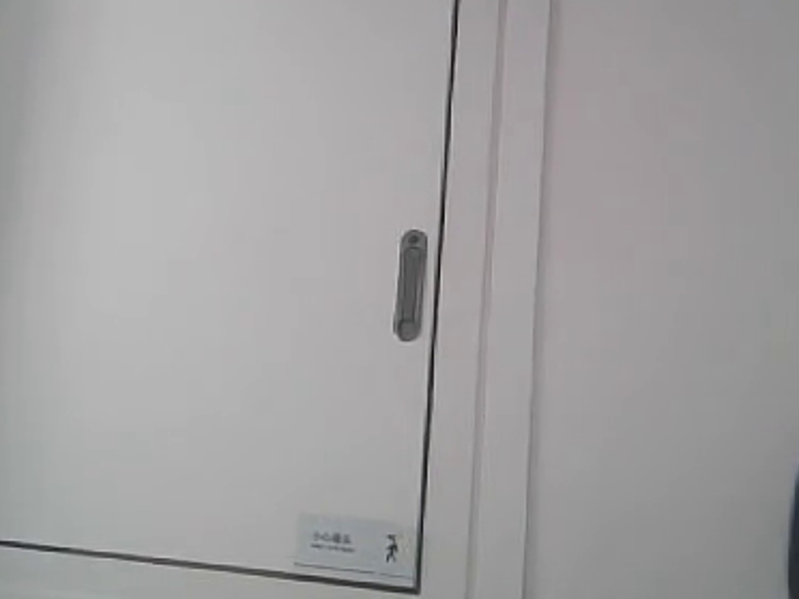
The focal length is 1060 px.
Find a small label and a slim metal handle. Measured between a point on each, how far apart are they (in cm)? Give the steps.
Small label: at (353, 539), depth ~ 126.7 cm
Slim metal handle: at (407, 286), depth ~ 134.0 cm
Difference across the image ~ 30.8 cm
Depth difference = 134.0 - 126.7 = 7.3 cm
Straight-line distance = sqrt(difference across the image**2 + depth difference**2) = sqrt(30.8**2 + 7.3**2) = 31.7 cm
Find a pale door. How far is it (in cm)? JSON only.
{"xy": [207, 101], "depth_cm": 147.3}
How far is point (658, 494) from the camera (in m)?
1.204
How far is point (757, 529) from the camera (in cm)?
117.5
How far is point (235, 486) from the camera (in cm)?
131.4
